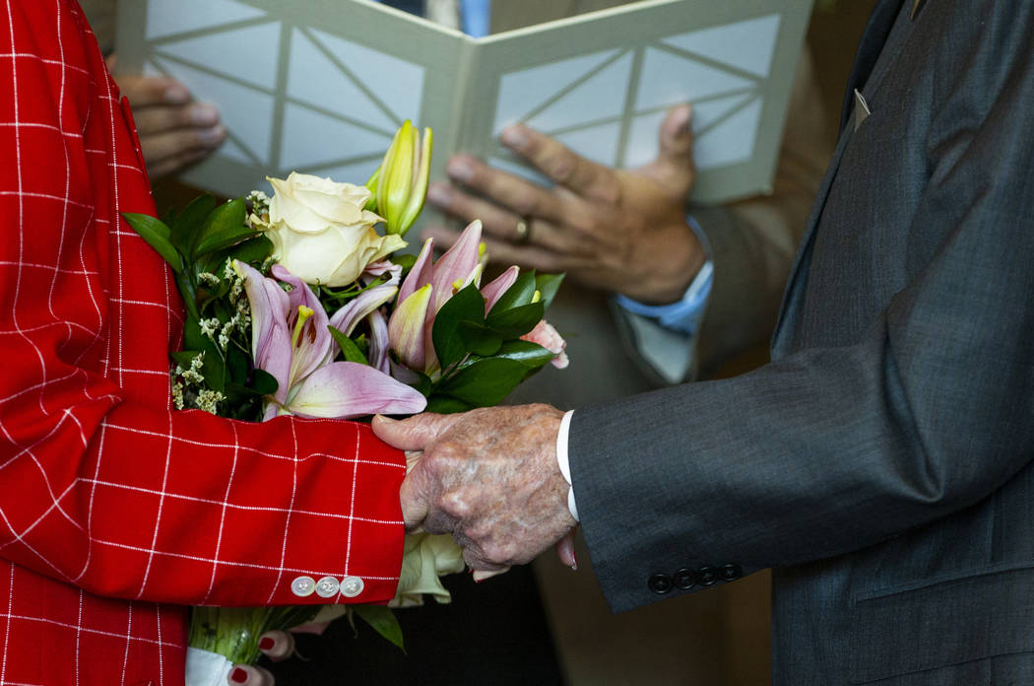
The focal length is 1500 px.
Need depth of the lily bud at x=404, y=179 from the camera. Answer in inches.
38 inches
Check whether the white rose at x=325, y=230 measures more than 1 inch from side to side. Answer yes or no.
yes
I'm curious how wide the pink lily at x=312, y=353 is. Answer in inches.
6 inches
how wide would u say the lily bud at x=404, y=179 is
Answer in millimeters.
34 millimeters
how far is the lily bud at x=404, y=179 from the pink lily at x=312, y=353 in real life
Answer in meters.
0.13 meters
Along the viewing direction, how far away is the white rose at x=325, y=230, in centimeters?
91 centimeters
